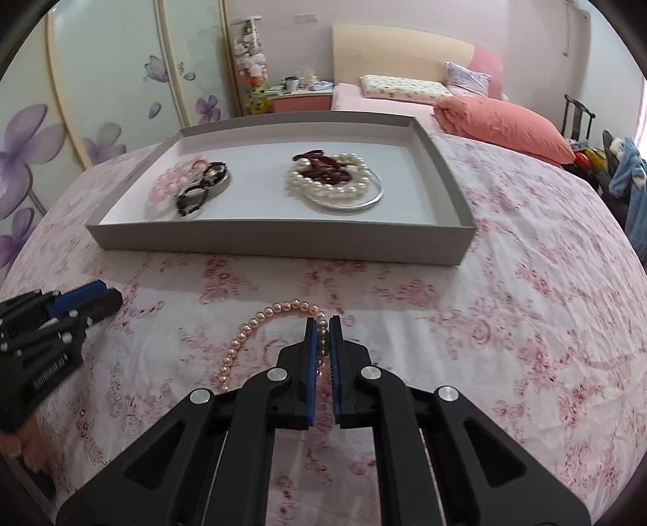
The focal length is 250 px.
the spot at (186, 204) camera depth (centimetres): 20.2
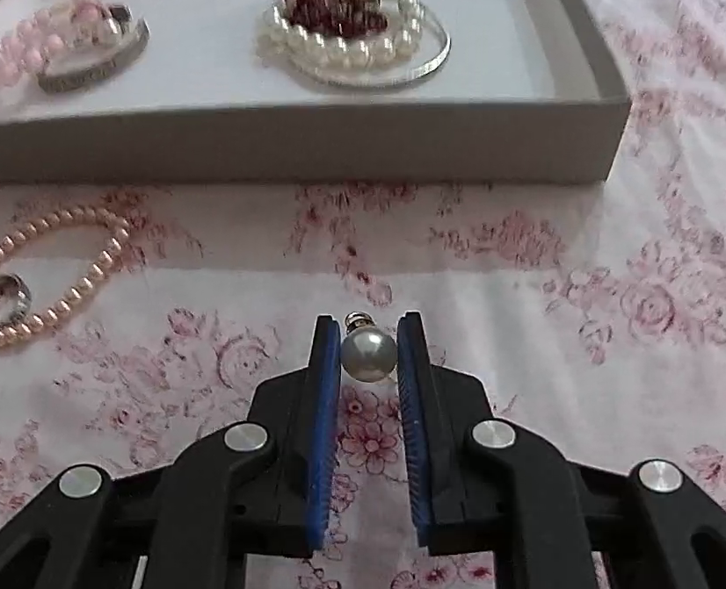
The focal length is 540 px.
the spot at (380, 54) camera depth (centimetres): 20.2
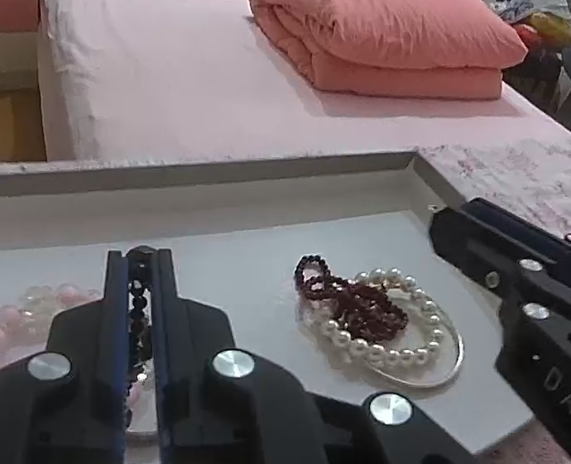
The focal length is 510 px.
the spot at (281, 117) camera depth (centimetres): 109.5
